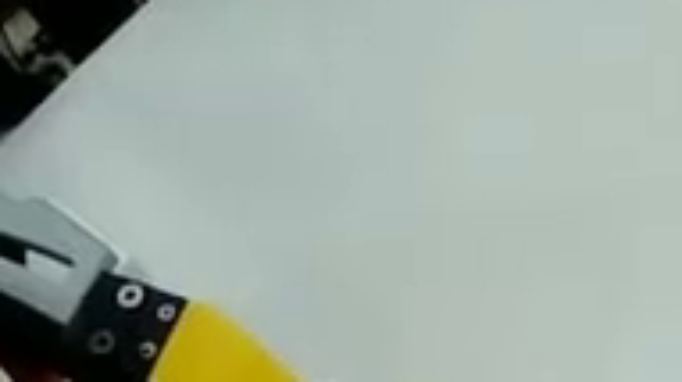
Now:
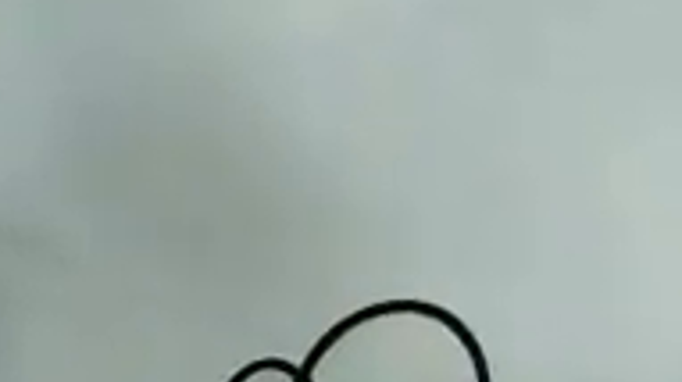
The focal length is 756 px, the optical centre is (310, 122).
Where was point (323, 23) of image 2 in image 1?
hidden
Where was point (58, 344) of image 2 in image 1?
out of view
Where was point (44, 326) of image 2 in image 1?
out of view
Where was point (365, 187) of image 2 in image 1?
out of view
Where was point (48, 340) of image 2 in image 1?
out of view
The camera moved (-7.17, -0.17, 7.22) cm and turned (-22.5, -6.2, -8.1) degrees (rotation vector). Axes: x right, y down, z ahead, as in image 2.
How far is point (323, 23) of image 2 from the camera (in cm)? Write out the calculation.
In image 1: hidden, so can't triangulate
Depth ≈ 21.7 cm
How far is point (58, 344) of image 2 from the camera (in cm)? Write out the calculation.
In image 1: out of view, so can't triangulate
Depth ≈ 19.6 cm
